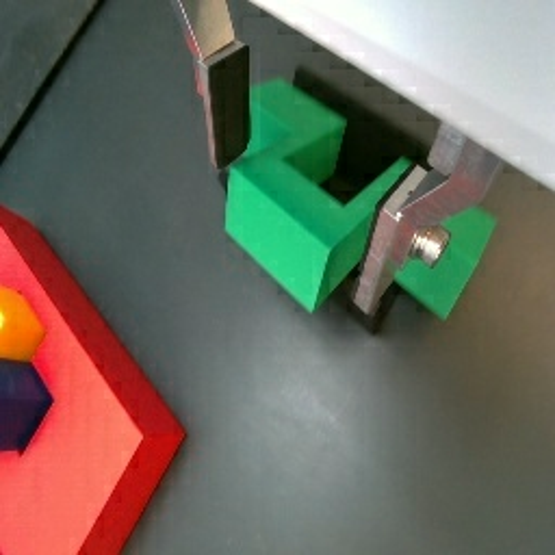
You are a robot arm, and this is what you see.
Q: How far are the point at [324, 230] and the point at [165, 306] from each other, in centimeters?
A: About 16.4 centimeters, straight-line.
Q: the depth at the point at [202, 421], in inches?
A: Roughly 9.6 inches from the viewpoint.
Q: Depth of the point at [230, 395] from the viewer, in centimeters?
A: Its depth is about 24.1 centimeters.
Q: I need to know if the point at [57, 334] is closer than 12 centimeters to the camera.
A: No
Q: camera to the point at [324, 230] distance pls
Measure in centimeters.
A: About 15.2 centimeters.
